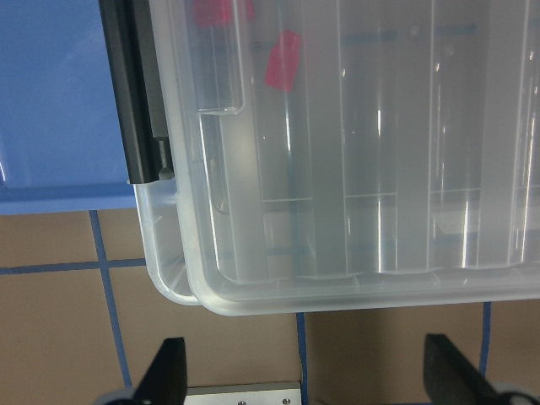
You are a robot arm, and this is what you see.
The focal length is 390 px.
- width of the red block: 2.0 cm.
- point-to-point distance the red block at column 283, row 62–the latch at column 135, row 94: 10.3 cm.
- the latch camera distance: 26.1 cm.
- real length of the red block: 4.0 cm.
- the red block distance from lens: 27.3 cm.
